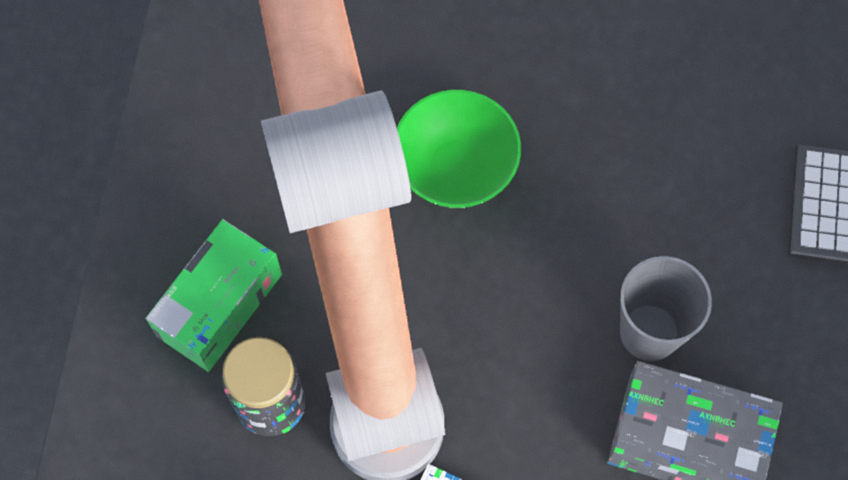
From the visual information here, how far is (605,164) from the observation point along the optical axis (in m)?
1.612

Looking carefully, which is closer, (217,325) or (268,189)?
(217,325)

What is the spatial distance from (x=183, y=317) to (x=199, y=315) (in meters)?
0.016

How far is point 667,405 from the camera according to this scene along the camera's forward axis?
1.456m

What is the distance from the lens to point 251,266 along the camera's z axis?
4.916 feet

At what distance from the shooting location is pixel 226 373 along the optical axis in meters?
1.398

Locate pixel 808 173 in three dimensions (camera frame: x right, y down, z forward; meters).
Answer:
(0.419, -0.073, 1.589)

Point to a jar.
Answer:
(264,386)

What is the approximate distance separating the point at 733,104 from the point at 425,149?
35.1 cm

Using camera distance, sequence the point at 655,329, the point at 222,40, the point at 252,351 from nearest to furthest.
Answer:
the point at 252,351
the point at 655,329
the point at 222,40

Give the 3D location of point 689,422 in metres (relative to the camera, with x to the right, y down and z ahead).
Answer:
(0.264, 0.182, 1.449)

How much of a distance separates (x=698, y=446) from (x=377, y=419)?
325 millimetres

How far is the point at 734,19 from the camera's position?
1674mm

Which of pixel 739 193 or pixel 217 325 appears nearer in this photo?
pixel 217 325

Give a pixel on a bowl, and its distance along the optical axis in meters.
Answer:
(458,148), 1.614 meters

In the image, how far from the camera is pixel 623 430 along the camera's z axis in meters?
1.447

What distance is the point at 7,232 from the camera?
2.590m

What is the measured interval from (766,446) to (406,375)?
14.88 inches

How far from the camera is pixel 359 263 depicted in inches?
46.22
